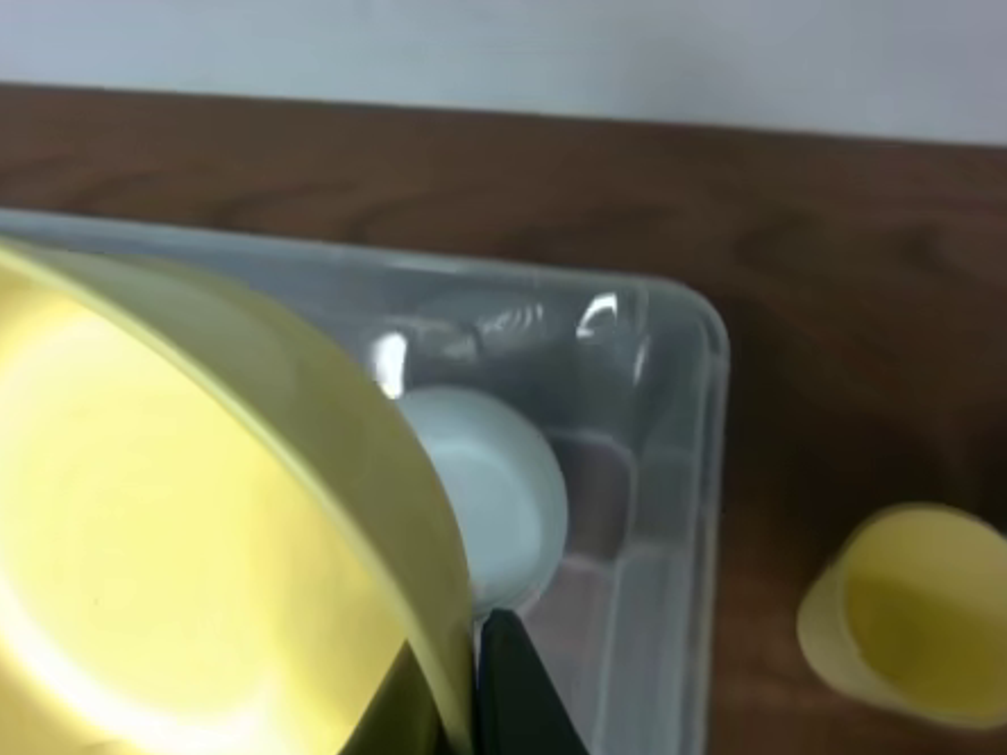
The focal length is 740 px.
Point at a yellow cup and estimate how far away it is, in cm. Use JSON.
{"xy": [928, 624], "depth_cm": 30.6}
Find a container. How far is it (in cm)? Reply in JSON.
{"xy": [595, 348], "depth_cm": 31.9}
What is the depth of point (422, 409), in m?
0.356
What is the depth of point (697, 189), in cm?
45.5
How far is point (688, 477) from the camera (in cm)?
27.1
